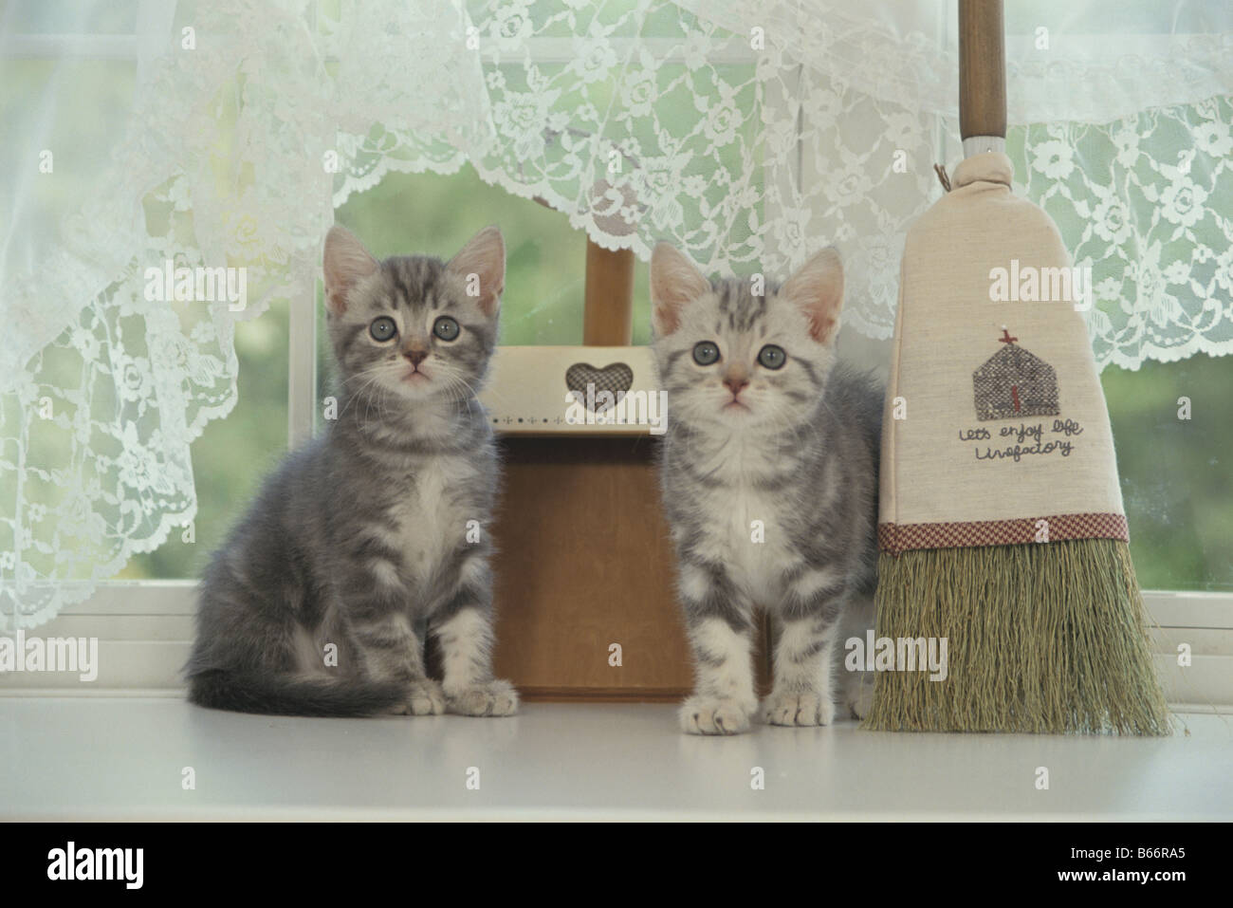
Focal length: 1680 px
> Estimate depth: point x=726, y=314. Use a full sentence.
The estimated depth of point x=726, y=314 from the camera is 78.6 cm.
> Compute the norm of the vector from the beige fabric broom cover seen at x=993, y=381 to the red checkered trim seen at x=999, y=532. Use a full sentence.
Between the beige fabric broom cover seen at x=993, y=381 and the red checkered trim seen at x=999, y=532, the distance is 6.9 cm.
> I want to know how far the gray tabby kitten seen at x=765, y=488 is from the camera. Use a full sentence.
The distance between the lens and the gray tabby kitten seen at x=765, y=488 is 78.4 cm.
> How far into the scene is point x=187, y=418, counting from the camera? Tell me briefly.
In camera coordinates, point x=187, y=418 has a depth of 80.9 cm.
